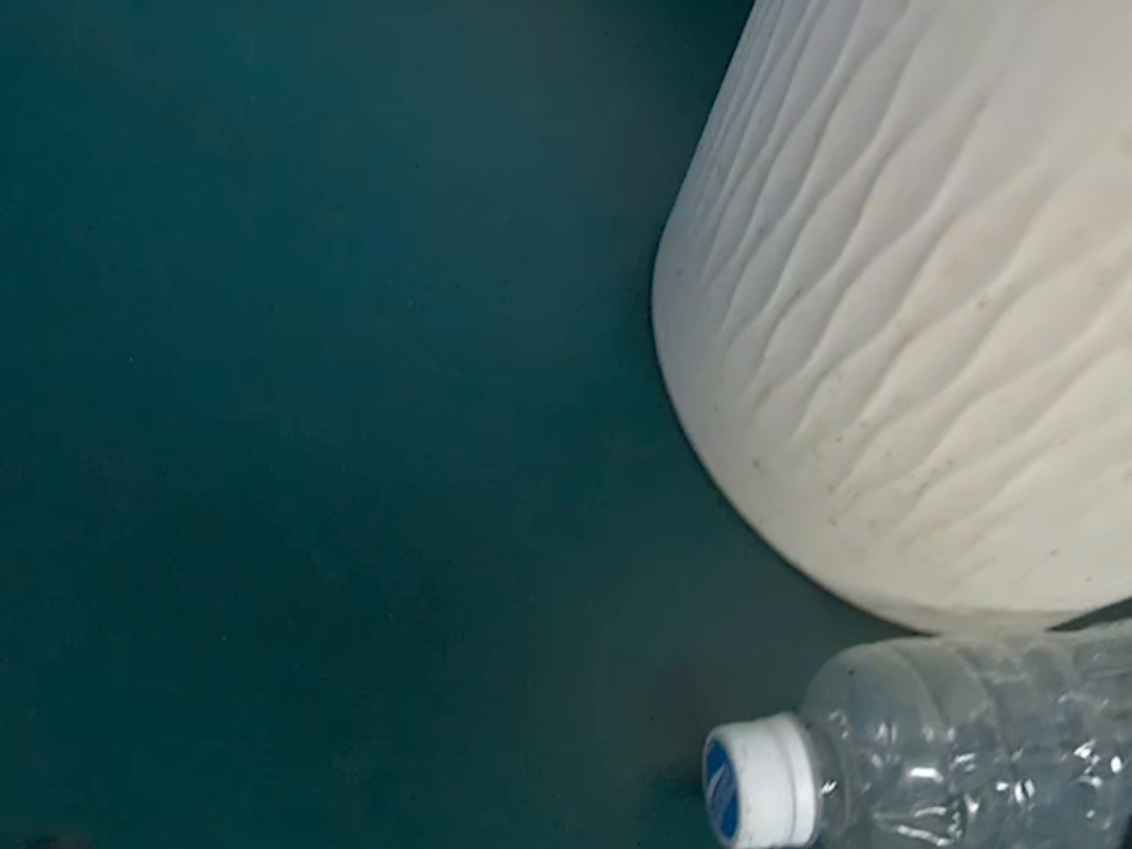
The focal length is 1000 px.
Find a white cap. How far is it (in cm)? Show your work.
Position in the image: (754, 766)
Edges: (705, 791), (816, 777)
Apparent span = sqrt((816 - 705)**2 + (791 - 777)**2) = 112 px
Actual span ~ 3.0 cm
Depth = focal length * actual span / apparent span = 1000 * 3.0 / 112 = 26.8 cm
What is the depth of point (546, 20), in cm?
45.0
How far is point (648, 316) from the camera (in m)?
0.383
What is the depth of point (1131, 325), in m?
0.210
